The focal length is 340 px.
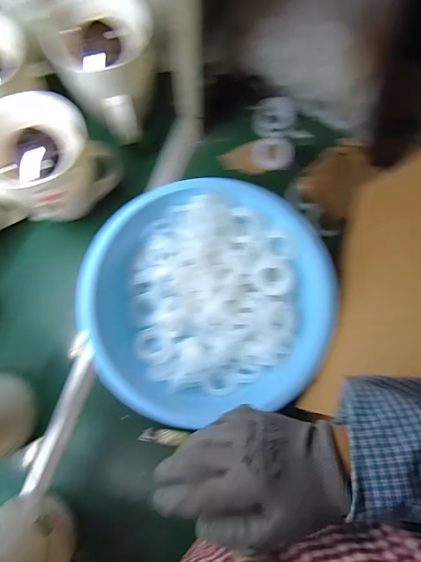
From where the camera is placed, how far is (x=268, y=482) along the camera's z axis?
0.746 ft

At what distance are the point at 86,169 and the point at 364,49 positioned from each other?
1.829 feet

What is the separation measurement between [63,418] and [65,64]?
597 mm

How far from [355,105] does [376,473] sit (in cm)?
68.5

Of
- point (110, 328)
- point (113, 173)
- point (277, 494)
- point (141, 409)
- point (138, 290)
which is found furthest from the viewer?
point (113, 173)

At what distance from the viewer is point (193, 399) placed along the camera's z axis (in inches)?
21.25

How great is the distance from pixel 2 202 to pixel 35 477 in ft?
1.55

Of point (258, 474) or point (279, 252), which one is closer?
point (258, 474)

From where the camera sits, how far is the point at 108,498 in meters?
0.59

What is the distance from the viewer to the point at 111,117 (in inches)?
24.03

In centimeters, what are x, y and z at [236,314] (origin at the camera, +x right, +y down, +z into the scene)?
(4.1, 5.8, 56.5)

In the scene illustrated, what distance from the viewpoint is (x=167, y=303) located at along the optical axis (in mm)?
566

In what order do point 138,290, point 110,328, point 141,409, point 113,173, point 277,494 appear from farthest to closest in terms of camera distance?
1. point 113,173
2. point 138,290
3. point 110,328
4. point 141,409
5. point 277,494

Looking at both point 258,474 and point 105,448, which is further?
point 105,448

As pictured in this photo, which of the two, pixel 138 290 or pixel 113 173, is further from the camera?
pixel 113 173

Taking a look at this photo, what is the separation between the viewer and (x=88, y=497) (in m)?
0.57

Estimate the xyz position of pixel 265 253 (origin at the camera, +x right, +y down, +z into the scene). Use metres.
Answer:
(0.088, -0.042, 0.563)

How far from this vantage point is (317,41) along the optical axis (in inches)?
25.45

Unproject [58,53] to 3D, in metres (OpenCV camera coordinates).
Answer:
(-0.242, -0.357, 0.566)

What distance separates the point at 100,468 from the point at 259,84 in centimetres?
80.1

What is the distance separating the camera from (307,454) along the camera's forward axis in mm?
242

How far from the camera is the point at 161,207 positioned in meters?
0.55

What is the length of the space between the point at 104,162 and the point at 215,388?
443mm
